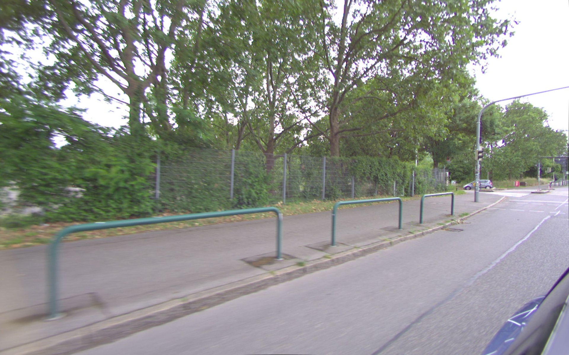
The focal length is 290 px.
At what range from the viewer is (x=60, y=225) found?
21.8ft

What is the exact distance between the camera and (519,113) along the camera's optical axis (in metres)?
52.1

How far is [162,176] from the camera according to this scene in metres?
8.54

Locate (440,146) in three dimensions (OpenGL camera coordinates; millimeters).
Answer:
(14810, 2430, -27276)

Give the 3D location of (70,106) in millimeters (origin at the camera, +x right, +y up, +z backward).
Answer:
(-4981, 1533, -6981)

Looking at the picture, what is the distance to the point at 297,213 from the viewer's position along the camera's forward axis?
32.5 ft

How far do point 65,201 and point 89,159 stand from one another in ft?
3.46

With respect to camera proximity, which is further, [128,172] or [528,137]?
[528,137]

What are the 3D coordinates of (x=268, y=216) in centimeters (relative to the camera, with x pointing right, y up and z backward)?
(-39, -128, -911)

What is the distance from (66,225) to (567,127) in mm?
67224

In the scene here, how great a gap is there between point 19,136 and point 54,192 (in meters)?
1.32

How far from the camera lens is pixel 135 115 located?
901cm

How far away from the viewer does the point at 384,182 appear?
17016 mm

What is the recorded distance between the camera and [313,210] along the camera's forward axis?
35.2ft

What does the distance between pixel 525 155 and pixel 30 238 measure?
65.0m

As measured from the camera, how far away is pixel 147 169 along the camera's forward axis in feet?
25.5

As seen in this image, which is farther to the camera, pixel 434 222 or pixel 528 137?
pixel 528 137

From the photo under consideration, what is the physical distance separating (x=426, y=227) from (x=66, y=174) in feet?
29.9

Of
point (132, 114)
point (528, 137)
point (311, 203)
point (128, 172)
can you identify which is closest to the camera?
point (128, 172)

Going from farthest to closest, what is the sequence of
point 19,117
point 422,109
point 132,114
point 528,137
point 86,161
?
point 528,137, point 422,109, point 132,114, point 86,161, point 19,117

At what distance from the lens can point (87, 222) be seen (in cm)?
696

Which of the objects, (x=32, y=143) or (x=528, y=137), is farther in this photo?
(x=528, y=137)

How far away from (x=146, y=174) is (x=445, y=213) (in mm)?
10266
